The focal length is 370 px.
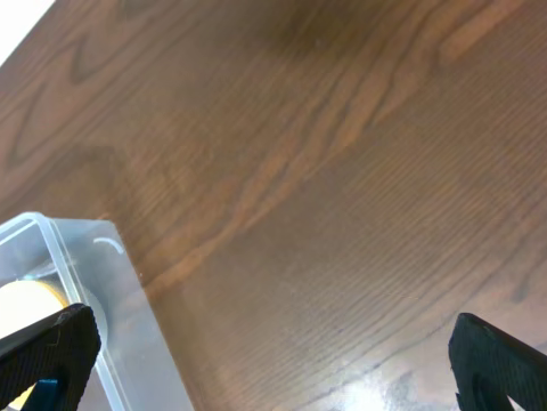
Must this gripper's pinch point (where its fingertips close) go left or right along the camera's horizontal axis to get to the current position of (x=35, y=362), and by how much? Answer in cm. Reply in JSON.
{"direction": "left", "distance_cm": 4.8}

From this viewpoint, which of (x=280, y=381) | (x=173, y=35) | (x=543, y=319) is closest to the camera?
(x=543, y=319)

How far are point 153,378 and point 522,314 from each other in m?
0.33

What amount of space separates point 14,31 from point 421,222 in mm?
486

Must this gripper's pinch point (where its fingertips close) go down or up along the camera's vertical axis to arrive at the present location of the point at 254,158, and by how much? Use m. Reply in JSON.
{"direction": "up", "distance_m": 0.079}

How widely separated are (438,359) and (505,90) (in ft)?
0.72

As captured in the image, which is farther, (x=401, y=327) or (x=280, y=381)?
(x=280, y=381)

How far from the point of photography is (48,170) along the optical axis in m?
0.41

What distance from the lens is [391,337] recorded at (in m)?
0.31

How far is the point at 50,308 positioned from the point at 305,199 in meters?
0.25

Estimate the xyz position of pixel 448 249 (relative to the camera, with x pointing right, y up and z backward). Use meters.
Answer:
(0.141, -0.035, -0.298)

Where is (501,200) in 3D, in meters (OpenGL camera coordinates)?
(0.178, 0.004, -0.288)

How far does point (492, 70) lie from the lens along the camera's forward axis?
0.29 m

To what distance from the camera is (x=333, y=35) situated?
324 mm

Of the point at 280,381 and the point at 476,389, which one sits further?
the point at 280,381

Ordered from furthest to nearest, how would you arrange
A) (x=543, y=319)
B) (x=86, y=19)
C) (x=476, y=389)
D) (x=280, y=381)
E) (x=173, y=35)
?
(x=86, y=19) → (x=173, y=35) → (x=280, y=381) → (x=543, y=319) → (x=476, y=389)

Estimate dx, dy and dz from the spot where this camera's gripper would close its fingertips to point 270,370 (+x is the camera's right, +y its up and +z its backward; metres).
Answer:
(-0.001, -0.118, -0.246)

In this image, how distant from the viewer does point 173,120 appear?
0.37 m

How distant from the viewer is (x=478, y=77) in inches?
11.50

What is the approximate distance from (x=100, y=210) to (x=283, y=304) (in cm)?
22.0

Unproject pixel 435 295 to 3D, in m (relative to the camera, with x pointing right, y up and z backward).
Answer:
(0.132, -0.073, -0.301)

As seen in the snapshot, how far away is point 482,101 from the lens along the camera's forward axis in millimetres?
291

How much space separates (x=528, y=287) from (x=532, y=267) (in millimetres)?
15

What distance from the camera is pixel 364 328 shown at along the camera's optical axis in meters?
0.32

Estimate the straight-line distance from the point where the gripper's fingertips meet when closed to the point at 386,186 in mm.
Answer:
243

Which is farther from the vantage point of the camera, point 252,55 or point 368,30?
point 252,55

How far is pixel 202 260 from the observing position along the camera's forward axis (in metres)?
0.36
